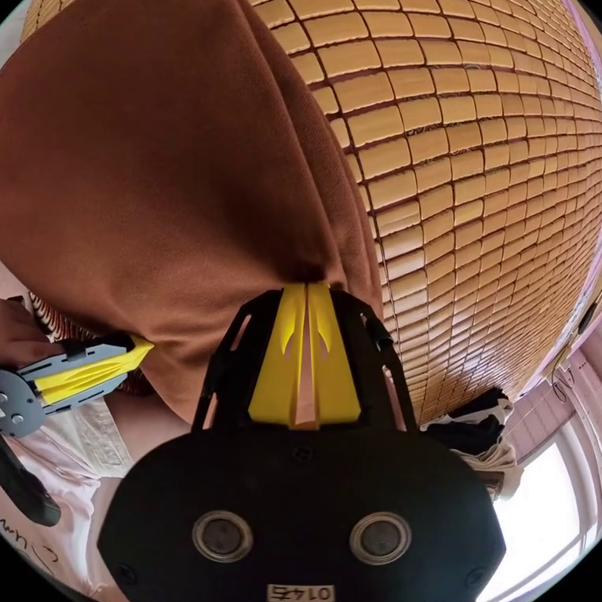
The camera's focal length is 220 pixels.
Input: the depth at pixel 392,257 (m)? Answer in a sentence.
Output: The estimated depth of pixel 392,257 from the camera is 0.194 m.
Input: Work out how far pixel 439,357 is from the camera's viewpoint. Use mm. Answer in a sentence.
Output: Looking through the camera, pixel 439,357 is about 307 mm away.
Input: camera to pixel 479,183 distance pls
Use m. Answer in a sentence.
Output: Along the camera's viewing axis, pixel 479,183 is 0.153 m out.
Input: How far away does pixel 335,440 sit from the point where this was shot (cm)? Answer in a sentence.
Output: The z-distance from the camera to pixel 335,440 is 4.9 cm.
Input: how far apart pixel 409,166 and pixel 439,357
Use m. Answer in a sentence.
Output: A straight line from pixel 409,166 to pixel 439,357 would be 0.292 m long.
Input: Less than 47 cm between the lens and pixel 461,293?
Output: Yes
